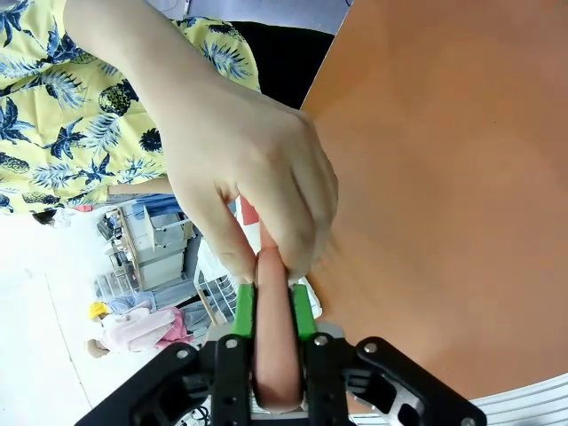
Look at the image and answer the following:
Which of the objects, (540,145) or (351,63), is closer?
(540,145)

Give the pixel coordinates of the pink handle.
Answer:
[274,354]

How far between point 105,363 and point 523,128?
5640mm

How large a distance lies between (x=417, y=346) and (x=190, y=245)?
4558mm

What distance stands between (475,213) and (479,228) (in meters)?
0.020

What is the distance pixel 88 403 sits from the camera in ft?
12.473

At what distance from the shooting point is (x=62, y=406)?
3547mm

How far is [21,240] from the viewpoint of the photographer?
4.057m

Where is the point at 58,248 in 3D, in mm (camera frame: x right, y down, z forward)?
(-3926, 504, 4583)

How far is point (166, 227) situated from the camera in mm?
4134

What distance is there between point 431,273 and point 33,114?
68.7 cm

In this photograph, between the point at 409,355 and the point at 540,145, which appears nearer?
the point at 540,145

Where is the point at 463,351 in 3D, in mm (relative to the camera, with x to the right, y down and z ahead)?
(271, 201, 406)

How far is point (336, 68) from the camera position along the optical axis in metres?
0.459

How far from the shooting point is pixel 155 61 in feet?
0.803

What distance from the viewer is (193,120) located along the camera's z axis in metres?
0.241

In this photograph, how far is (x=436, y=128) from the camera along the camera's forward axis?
0.360 m

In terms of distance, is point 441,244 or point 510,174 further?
point 441,244
